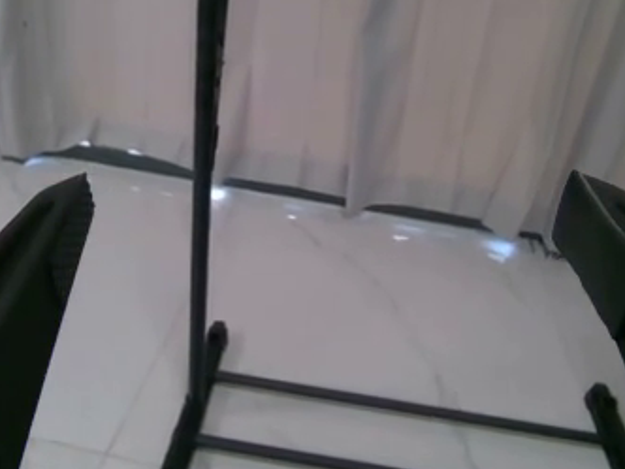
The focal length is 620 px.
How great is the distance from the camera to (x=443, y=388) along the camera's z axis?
1.153 m

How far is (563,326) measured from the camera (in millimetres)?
1374

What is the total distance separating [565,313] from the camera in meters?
1.416

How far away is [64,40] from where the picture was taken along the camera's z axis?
1545 millimetres

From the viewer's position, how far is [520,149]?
1.546 metres

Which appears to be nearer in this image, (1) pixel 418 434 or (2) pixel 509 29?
(1) pixel 418 434

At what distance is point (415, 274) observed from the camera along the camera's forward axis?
4.802 ft

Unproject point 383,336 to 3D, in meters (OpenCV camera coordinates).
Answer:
(0.141, 0.204, 1.253)

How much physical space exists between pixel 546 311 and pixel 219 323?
746 millimetres

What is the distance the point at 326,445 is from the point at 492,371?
39.3 centimetres

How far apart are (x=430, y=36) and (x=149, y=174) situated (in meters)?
0.827

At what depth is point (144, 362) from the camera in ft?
3.587

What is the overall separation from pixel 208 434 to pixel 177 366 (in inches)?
6.39

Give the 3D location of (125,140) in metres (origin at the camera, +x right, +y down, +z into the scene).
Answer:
(-0.528, -0.266, 1.689)

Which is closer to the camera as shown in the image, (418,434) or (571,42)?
(418,434)

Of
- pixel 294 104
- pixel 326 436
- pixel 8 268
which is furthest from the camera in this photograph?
pixel 294 104

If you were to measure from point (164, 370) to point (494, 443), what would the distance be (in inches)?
22.79

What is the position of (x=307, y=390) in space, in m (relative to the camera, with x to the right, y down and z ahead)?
(-0.009, 0.272, 1.081)

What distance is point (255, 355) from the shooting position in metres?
1.157

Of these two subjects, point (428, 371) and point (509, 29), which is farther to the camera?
point (509, 29)

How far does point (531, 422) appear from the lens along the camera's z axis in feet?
3.570

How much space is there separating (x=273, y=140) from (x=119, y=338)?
723mm

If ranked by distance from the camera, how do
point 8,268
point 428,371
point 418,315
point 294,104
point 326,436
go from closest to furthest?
point 8,268 < point 326,436 < point 428,371 < point 418,315 < point 294,104
